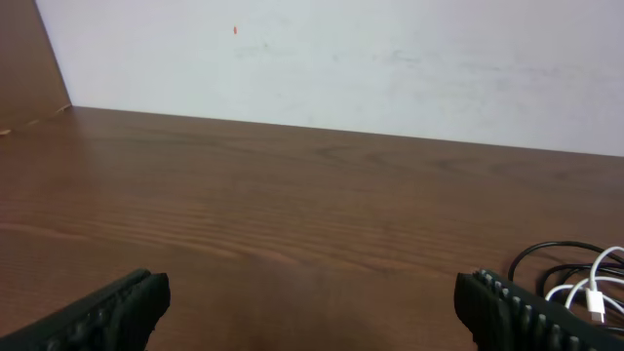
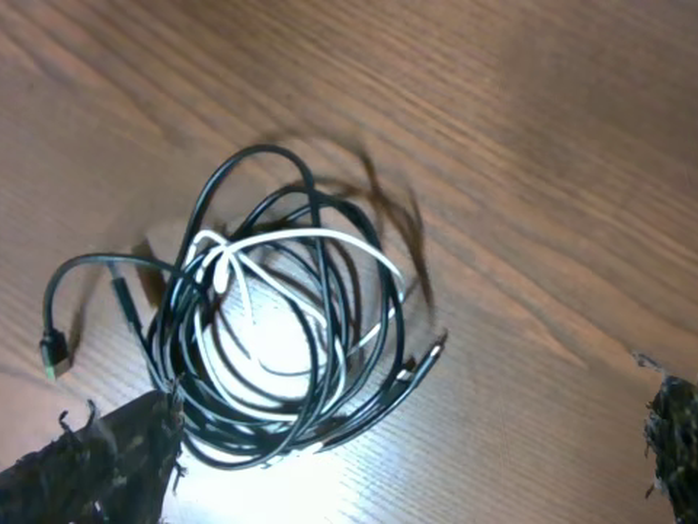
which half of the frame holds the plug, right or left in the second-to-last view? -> right
